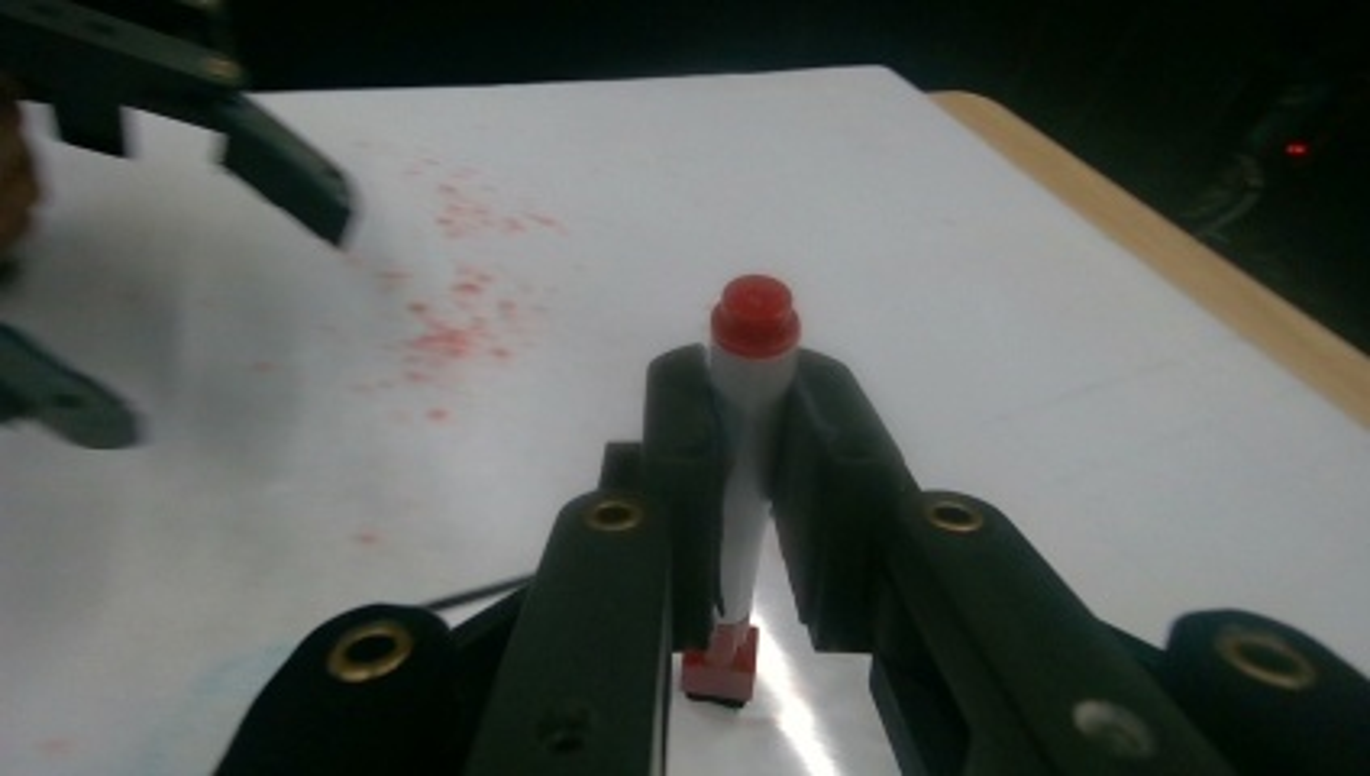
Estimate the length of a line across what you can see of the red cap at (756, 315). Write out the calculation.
True size ≈ 1.1 cm
Opposite edges: (756, 276), (756, 357)
Apparent size = 357 − 276 = 81 px
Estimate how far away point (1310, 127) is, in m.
1.430
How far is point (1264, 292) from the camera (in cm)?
38.3
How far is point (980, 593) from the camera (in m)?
0.060
